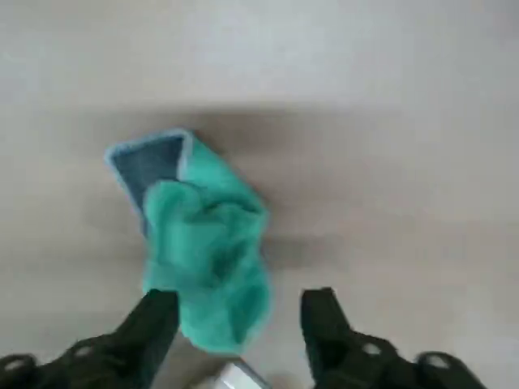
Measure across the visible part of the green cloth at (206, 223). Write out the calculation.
Real size ≈ 13.8 cm
Edges: (206, 147), (206, 350)
Apparent size = 350 - 147 = 203 px
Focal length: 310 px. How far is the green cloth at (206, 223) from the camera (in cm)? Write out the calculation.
Depth = focal length * real size / apparent size = 310 * 13.8 / 203 = 21.1 cm
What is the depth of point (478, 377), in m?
0.279
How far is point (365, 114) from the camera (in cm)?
20.0
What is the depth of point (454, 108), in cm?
19.8
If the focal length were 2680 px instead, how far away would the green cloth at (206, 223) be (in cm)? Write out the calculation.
Depth = focal length * real size / apparent size = 2680 * 13.8 / 203 = 182.2 cm
